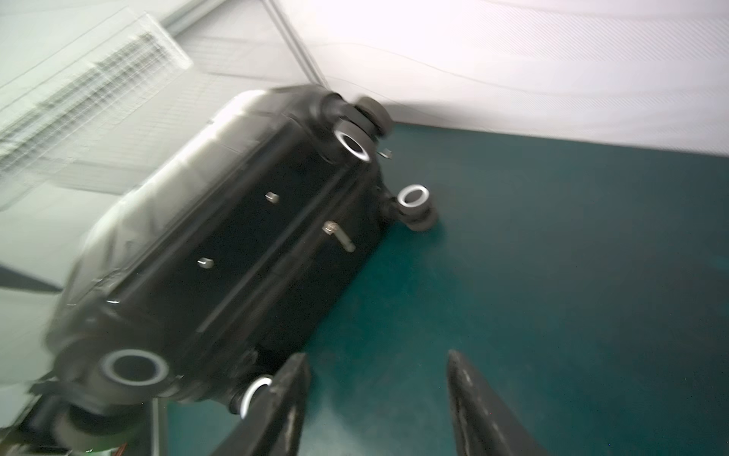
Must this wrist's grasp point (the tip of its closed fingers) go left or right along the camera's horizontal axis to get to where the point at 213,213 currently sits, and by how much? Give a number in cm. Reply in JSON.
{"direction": "left", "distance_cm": 16.6}

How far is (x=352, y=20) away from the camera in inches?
20.79

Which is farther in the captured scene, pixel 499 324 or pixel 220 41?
pixel 220 41

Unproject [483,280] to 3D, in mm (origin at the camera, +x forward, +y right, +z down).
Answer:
(331, 154, 66)

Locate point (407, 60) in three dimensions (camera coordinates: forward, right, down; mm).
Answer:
(512, 86, -308)

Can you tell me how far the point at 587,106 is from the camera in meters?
0.36

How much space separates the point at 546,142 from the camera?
0.42 m

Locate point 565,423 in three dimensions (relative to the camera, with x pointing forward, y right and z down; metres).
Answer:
(0.224, 0.176, 0.162)

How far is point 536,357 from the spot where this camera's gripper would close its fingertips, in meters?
0.25

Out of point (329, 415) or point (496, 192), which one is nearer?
point (329, 415)

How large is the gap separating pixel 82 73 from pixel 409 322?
777 mm

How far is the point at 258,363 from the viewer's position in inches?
13.34

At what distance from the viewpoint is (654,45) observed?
0.28 meters

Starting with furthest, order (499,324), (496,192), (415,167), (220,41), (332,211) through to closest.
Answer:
1. (220,41)
2. (415,167)
3. (496,192)
4. (332,211)
5. (499,324)

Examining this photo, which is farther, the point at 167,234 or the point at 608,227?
the point at 608,227

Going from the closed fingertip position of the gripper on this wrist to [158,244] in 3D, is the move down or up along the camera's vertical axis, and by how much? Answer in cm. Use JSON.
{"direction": "up", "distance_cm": 3.3}

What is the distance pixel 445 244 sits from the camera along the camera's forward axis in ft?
1.28

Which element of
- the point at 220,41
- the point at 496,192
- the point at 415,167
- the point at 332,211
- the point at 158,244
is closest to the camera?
the point at 158,244

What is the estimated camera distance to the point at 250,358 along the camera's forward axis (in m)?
0.33

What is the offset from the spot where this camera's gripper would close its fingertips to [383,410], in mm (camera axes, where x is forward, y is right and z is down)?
(199, 17, 147)

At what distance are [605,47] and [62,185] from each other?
964 millimetres

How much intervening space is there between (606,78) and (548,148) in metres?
0.10

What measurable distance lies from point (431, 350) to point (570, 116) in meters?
0.38

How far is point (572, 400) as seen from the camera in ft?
0.76

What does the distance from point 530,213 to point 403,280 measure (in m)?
0.20

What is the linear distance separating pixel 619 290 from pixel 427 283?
0.20 m

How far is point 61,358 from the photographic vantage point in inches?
9.15
